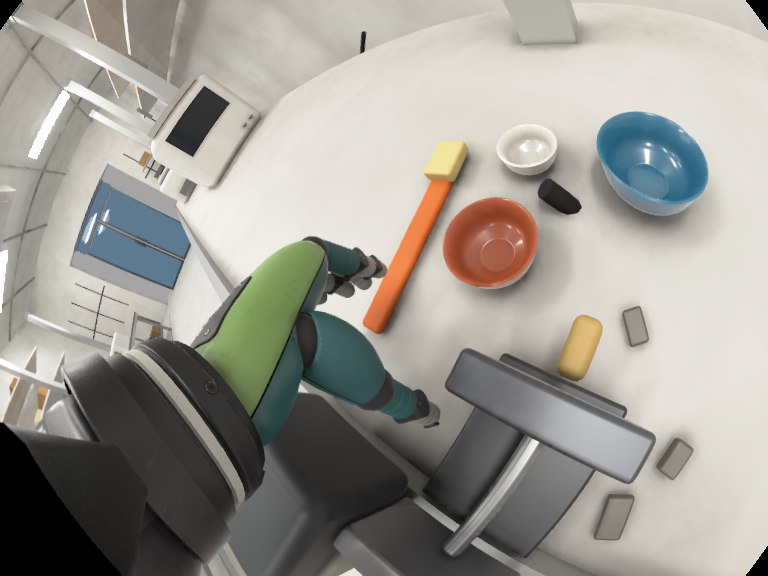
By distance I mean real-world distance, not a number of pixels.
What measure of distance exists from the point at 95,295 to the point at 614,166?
805.4cm

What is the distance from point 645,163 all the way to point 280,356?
0.331 metres

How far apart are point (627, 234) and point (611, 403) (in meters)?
0.145

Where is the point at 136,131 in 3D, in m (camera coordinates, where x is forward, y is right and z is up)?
(3.745, -5.528, 3.496)

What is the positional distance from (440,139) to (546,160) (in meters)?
0.179

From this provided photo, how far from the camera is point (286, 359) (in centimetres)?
8.2

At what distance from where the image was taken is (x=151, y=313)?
207.91 inches

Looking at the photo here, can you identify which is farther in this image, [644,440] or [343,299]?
[343,299]

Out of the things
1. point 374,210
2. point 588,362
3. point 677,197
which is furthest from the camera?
point 374,210

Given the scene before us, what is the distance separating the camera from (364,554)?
10.2 centimetres

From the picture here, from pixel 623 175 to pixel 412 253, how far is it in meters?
0.239

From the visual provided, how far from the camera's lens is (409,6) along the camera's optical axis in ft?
3.364

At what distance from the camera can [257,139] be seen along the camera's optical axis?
1094 mm

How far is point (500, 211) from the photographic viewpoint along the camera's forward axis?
23.5 centimetres

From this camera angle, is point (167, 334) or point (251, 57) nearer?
point (251, 57)

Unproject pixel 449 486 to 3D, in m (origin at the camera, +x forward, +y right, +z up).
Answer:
(0.177, 0.052, -0.157)

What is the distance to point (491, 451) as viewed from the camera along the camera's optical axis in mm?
171

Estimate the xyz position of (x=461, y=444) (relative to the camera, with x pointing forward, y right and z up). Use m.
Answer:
(0.187, 0.060, -0.121)

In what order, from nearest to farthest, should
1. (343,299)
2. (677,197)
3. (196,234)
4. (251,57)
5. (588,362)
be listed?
(588,362) → (677,197) → (343,299) → (196,234) → (251,57)

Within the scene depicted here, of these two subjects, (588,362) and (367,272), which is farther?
(367,272)

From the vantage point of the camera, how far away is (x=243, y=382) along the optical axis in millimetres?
68

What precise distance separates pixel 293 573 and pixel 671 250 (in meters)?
0.374

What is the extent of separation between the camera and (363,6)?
110.9 cm
